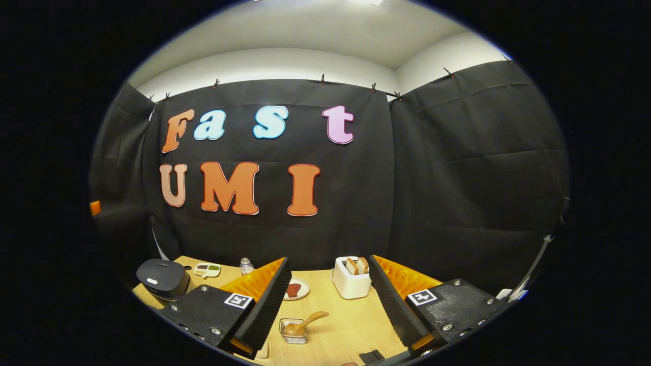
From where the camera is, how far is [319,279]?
0.691 meters

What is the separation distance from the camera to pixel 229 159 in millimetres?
735

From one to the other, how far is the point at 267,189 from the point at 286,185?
0.324ft

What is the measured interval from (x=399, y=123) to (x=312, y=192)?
768mm

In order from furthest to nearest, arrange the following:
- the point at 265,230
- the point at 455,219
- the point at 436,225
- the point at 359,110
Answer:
the point at 359,110, the point at 265,230, the point at 436,225, the point at 455,219

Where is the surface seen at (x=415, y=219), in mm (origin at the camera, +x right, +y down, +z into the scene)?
(475, 207, 779)

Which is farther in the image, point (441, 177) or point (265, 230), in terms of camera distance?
point (265, 230)

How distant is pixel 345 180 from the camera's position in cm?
89.3

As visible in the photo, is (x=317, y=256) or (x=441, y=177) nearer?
(x=441, y=177)

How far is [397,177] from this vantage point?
949 mm

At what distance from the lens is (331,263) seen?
0.880 metres

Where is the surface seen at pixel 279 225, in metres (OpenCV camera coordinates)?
(-0.254, 0.240, 0.807)

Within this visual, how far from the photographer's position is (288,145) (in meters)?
0.807

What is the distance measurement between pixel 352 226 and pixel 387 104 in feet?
3.129

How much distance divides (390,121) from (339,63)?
102.6 centimetres

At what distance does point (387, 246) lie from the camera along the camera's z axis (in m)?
0.951

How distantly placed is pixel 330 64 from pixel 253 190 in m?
1.512

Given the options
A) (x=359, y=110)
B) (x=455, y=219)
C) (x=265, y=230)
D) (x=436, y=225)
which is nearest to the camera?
(x=455, y=219)

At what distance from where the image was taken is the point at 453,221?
55.9cm

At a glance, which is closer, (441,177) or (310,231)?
(441,177)

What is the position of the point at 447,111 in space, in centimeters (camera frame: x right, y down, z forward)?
(62.5, -44.1, 59.7)

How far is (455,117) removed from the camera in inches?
21.75

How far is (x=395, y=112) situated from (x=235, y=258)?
1.495 m
